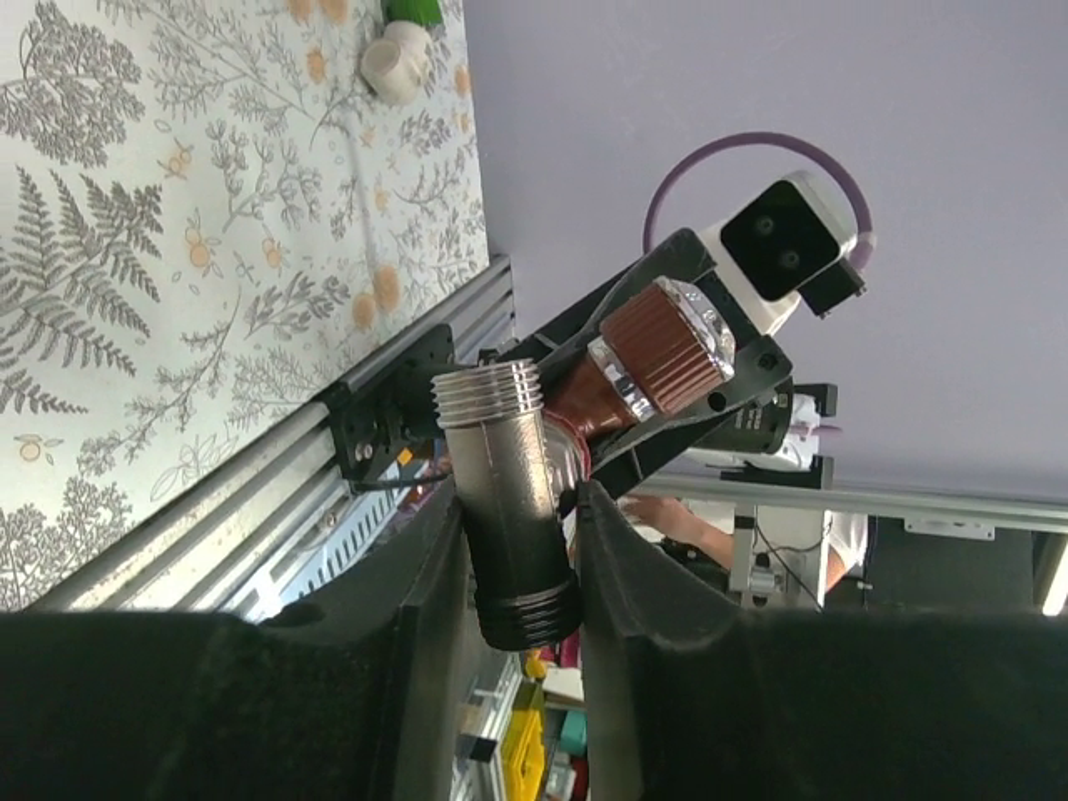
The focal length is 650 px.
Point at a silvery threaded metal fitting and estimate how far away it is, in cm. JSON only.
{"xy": [528, 601], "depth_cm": 11.9}
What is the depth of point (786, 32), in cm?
61.9
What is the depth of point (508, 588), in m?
0.120
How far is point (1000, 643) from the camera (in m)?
0.034
